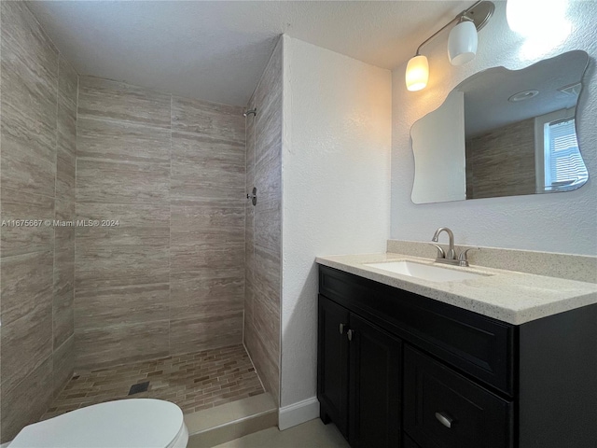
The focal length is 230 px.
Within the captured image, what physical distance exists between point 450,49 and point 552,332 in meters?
1.22

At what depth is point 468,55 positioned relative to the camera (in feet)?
3.51

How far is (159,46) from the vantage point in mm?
1350

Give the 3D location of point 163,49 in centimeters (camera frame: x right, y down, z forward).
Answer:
(-80, -104, 137)

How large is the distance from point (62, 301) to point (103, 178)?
855 millimetres

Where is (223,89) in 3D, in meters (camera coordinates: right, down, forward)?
(-0.58, -1.05, 1.79)

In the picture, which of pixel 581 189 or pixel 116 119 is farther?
pixel 116 119

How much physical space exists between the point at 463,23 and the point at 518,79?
36cm

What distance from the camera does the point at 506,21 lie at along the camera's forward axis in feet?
3.35

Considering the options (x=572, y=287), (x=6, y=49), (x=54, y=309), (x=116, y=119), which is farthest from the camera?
(x=116, y=119)

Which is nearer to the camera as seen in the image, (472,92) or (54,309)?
(472,92)

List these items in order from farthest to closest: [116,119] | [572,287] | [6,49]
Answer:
[116,119]
[6,49]
[572,287]

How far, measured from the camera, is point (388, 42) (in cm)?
130

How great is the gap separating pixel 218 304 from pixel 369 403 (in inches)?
56.4

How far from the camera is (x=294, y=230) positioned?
1275 mm

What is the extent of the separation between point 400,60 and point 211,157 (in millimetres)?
1558

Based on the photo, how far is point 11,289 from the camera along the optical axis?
3.44 feet

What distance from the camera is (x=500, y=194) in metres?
1.03

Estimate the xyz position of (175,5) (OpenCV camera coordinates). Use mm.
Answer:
(-580, -1034, 1086)

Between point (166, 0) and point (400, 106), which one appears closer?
point (166, 0)

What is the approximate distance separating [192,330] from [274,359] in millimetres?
952

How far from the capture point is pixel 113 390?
146 cm

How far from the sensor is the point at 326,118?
1.36 m
